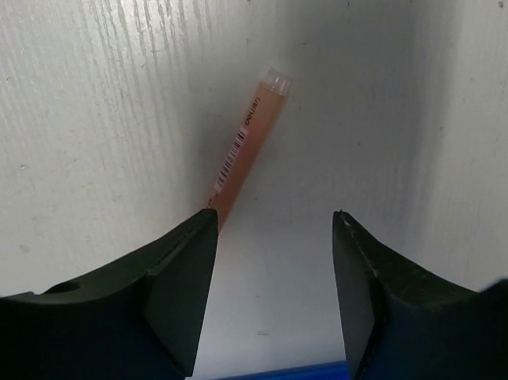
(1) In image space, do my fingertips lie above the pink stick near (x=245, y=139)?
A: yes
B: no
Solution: B
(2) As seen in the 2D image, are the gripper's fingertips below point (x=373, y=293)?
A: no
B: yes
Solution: A
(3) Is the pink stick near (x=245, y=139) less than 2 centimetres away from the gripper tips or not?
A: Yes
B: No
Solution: B
